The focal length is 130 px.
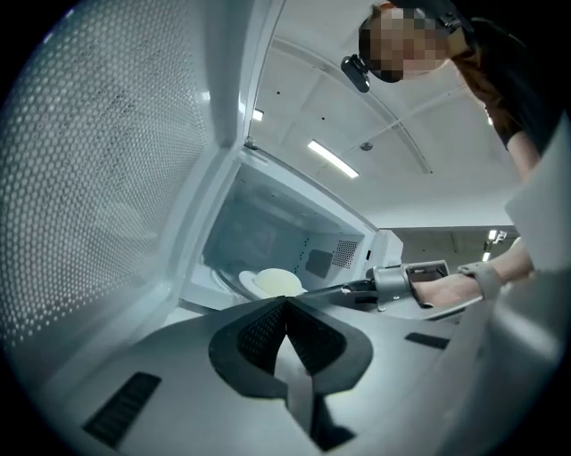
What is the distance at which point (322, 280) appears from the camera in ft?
1.082

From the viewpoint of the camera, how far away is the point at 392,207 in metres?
2.796

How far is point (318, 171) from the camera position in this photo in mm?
4163

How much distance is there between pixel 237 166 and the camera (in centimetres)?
16.9

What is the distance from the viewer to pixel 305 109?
7.606 ft

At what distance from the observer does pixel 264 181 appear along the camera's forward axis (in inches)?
8.06

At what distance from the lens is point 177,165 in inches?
2.62

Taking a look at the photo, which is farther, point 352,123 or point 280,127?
point 280,127

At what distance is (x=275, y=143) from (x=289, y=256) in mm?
4226

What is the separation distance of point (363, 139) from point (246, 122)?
134.23 inches

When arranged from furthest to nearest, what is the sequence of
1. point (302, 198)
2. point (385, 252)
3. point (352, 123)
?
point (352, 123), point (385, 252), point (302, 198)

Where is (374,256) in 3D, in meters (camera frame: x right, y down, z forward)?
(0.203, 0.061, 0.270)

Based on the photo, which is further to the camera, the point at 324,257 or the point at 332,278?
the point at 324,257

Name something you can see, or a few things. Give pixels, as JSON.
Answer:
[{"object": "plate", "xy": [247, 280]}]

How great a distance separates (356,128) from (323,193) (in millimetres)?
3279

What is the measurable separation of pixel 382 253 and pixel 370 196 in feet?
13.133

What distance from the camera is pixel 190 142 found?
0.217ft

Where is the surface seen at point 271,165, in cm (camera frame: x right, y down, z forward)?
(-2.0, -9.5, 18.7)
